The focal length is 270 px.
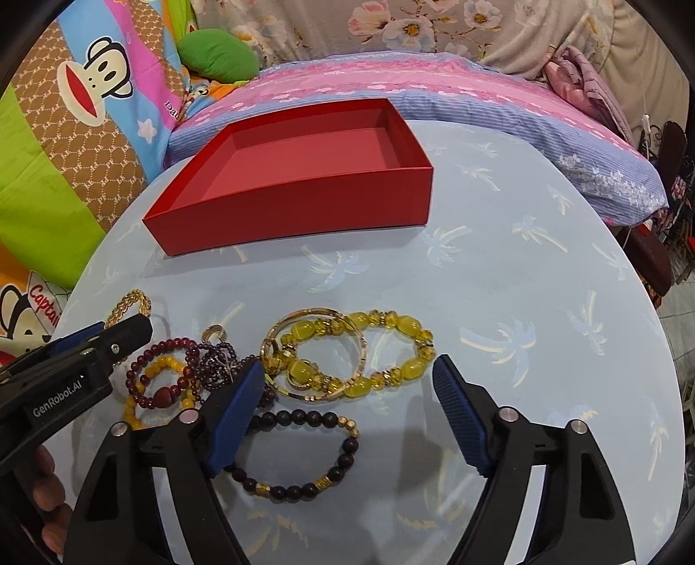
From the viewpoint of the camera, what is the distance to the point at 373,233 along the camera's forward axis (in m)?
0.20

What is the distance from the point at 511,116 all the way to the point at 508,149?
0.15 m

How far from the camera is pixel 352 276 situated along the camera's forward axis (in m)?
0.18

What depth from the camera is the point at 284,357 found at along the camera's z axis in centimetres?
14.3

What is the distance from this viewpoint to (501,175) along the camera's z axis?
0.798 ft

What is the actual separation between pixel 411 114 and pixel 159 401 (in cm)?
50.1

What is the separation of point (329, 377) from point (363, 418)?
2.8cm

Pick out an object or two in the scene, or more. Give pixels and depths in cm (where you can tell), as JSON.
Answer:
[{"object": "thin gold bangle", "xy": [317, 357]}, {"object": "light blue palm-print cloth", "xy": [543, 304], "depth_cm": 14.8}, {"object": "purple bead strand", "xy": [213, 361]}, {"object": "black bead bracelet", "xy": [343, 461]}, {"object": "yellow bead bracelet", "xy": [404, 370]}]

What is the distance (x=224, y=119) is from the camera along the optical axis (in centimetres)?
40.1

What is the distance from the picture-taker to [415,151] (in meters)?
0.20

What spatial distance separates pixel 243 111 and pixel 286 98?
0.292 ft

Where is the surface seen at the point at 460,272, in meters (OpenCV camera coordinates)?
(0.076, -0.013, 0.172)

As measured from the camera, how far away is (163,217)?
0.18 meters

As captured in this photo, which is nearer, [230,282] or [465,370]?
[465,370]

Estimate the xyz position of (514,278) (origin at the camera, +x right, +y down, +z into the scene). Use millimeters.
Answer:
(117, -10, 164)

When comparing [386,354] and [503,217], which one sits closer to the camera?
[386,354]

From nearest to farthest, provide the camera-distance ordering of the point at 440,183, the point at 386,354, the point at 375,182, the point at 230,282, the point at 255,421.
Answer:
the point at 255,421 < the point at 386,354 < the point at 375,182 < the point at 230,282 < the point at 440,183

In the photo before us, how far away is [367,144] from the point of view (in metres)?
0.30
